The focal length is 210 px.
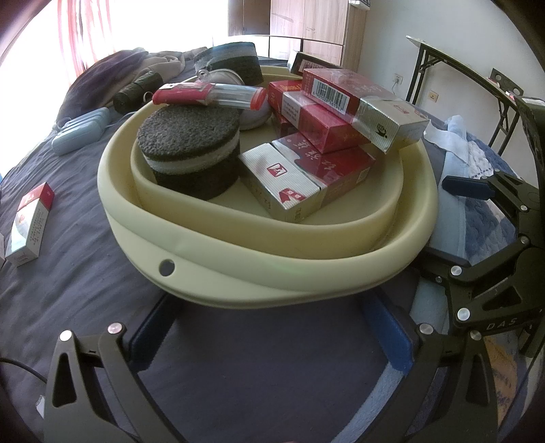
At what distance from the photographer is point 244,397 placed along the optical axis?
0.07m

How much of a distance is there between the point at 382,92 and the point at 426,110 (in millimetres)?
1959

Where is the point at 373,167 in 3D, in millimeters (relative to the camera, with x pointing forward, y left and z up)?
(140, -75, 41)

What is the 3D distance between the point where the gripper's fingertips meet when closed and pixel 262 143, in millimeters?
106

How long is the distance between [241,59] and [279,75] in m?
0.07

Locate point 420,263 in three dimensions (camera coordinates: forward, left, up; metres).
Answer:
(0.108, -0.095, -0.026)

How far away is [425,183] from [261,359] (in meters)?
0.14

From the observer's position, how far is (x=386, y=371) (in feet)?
0.26

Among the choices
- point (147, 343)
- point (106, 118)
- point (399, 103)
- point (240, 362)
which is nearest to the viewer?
point (147, 343)

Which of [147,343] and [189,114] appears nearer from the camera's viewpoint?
[147,343]

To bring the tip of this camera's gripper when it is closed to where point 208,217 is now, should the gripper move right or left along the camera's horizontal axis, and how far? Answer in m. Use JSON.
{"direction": "left", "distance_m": 0.029}

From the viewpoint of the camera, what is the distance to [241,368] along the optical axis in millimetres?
84

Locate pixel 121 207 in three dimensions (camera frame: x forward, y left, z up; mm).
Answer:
(88, 77, 8)

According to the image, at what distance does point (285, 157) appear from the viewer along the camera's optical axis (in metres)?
0.13

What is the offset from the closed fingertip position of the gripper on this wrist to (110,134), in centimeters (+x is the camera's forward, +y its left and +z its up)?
(6.5, 21.1, 14.9)

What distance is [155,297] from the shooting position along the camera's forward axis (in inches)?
3.29

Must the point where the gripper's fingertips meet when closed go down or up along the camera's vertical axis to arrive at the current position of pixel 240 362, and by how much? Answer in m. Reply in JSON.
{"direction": "down", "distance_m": 0.034}

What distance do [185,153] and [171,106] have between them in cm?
5.5

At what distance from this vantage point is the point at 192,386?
76 millimetres

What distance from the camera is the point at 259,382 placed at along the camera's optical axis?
81 mm

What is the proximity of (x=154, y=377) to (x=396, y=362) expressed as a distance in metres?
0.12

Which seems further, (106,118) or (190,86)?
(106,118)

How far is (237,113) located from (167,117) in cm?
4.7

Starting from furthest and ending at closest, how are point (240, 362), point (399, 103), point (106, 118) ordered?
point (106, 118)
point (399, 103)
point (240, 362)

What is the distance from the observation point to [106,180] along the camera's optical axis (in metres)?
0.10

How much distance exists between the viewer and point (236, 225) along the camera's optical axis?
90 mm

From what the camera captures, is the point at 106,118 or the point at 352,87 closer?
the point at 352,87
